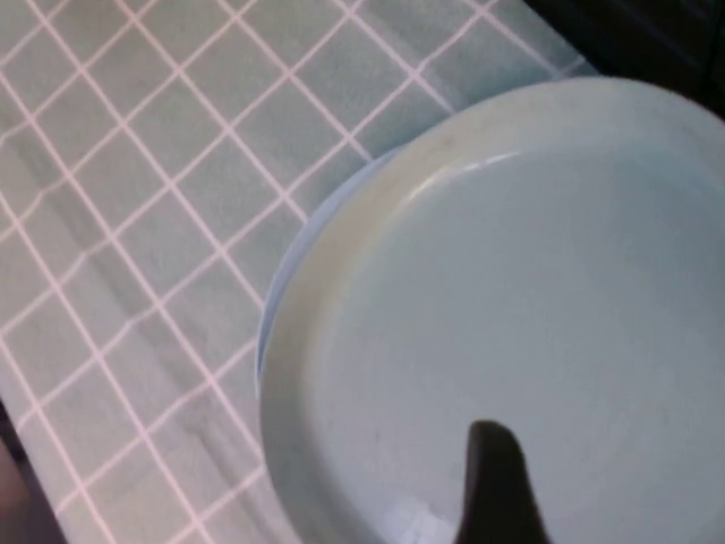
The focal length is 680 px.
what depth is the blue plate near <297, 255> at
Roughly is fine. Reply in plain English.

Roughly 31 cm.

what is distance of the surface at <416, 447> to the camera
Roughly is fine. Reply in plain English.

About 28 cm from the camera.

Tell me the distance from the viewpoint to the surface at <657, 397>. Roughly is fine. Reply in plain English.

Depth: 26 cm.

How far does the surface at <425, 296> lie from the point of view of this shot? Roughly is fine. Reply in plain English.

The surface at <425, 296> sits about 29 cm away.

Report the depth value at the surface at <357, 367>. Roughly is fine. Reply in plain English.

It's about 30 cm away.

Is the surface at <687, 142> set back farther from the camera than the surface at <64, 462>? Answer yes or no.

no

